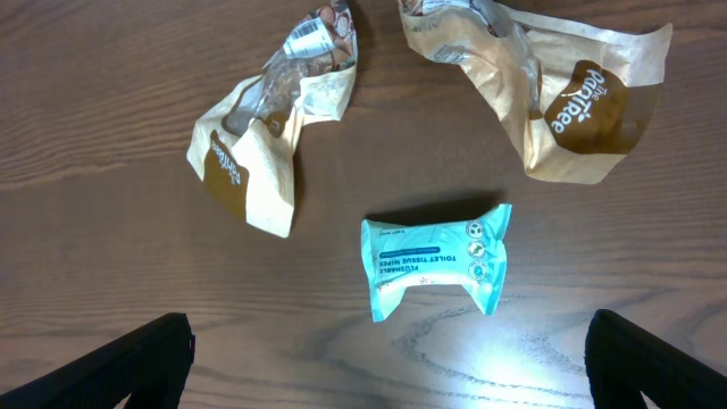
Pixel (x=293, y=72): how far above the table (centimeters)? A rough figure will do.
6
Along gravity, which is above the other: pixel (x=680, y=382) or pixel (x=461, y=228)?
pixel (x=680, y=382)
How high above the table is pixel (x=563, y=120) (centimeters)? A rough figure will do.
4
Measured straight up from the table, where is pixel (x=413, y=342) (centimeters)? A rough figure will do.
0
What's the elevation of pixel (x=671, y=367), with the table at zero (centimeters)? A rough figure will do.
25
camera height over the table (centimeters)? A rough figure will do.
33
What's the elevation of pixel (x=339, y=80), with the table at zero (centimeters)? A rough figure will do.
6
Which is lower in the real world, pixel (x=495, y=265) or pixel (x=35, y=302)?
pixel (x=35, y=302)
